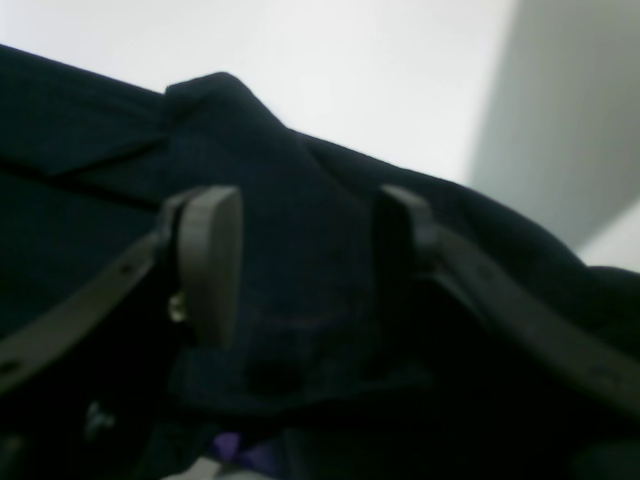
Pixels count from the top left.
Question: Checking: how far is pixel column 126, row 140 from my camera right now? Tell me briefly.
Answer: Approximately 23.4 centimetres.

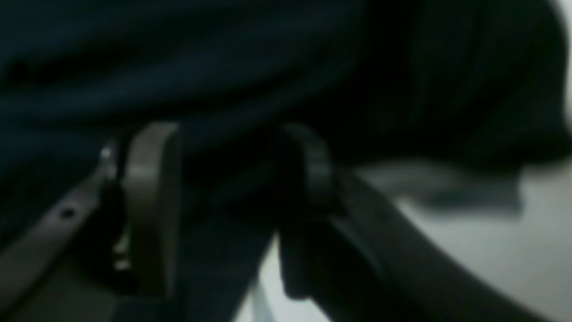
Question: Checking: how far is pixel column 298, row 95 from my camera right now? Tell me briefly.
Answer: Approximately 18.3 centimetres.

